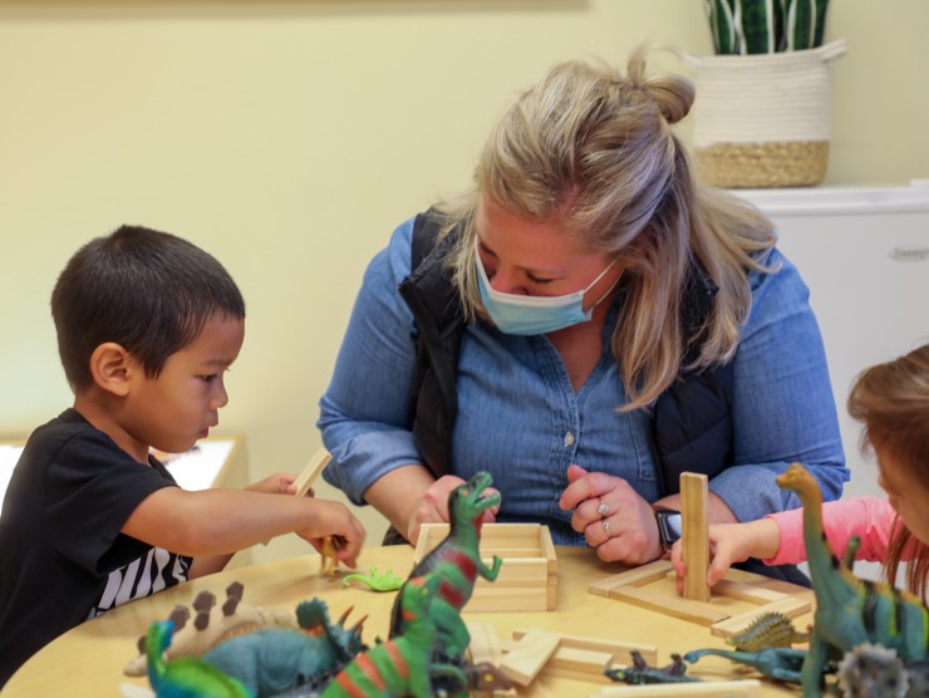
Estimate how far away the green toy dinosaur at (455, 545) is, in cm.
89.6
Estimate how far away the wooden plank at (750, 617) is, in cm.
109.4
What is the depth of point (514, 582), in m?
1.11
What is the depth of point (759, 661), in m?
0.93
